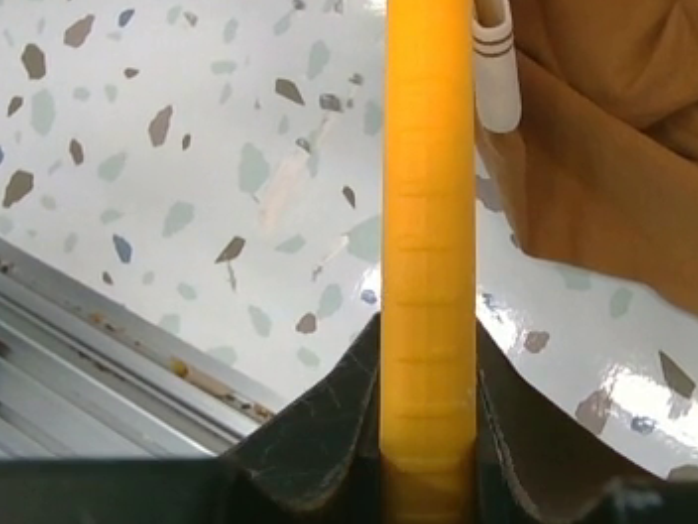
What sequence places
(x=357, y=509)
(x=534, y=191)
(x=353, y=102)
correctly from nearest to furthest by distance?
(x=357, y=509) < (x=534, y=191) < (x=353, y=102)

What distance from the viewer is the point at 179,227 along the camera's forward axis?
0.379 metres

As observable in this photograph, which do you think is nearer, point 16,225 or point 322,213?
point 322,213

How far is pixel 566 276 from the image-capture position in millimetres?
288

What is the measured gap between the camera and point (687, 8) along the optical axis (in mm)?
220

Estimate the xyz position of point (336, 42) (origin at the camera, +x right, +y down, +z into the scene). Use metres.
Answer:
(-0.005, -0.094, 0.335)

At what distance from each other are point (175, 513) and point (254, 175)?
12.91 inches

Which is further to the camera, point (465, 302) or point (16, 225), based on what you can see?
point (16, 225)

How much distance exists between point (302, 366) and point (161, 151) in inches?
4.95

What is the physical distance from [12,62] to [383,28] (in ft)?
0.728

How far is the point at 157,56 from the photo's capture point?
0.383 meters

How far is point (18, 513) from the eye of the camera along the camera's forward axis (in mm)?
35

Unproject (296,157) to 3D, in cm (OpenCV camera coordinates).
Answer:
(-2.2, -4.6, 34.6)

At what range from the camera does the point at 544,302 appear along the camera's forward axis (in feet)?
0.959

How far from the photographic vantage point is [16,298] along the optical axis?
0.436 m

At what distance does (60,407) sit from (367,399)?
1.162ft

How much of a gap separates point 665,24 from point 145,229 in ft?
0.850

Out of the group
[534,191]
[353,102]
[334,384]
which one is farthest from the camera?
[353,102]

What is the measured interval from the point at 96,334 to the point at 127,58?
0.453ft

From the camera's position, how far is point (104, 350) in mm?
405

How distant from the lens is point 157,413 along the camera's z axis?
0.387m

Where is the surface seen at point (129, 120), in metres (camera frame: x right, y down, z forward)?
(-0.106, -0.070, 0.393)

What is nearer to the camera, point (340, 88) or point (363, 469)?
point (363, 469)
